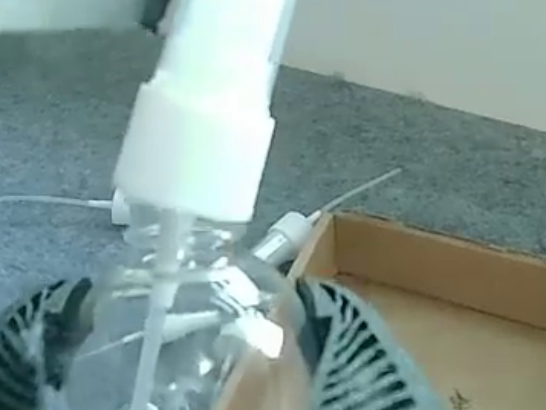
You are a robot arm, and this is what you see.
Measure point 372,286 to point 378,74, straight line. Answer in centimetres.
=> 21.9 cm
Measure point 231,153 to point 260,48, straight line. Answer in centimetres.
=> 1.7 cm
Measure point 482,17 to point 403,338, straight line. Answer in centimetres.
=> 23.9 cm
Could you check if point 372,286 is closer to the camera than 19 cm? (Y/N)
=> N
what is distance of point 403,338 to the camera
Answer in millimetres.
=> 347 mm
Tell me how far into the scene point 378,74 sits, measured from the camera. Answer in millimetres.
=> 534 mm
